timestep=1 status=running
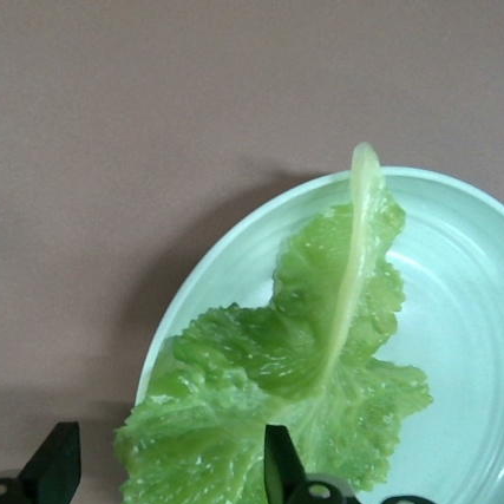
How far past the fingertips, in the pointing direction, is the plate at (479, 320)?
It's 4.7cm.
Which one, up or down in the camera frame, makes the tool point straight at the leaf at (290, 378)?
Move the hand up.
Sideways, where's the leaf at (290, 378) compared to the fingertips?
My estimate is 4.5cm right.
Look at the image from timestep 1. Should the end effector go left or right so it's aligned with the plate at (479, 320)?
Right!
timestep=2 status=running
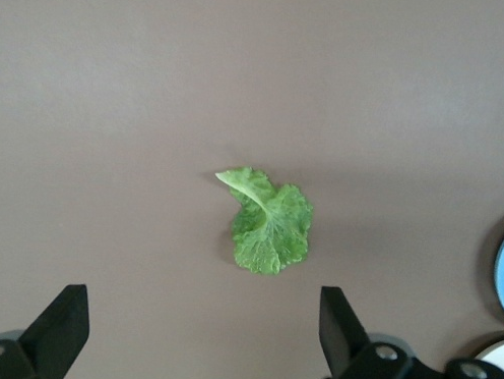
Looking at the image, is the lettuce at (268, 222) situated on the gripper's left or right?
Confirmed: right.
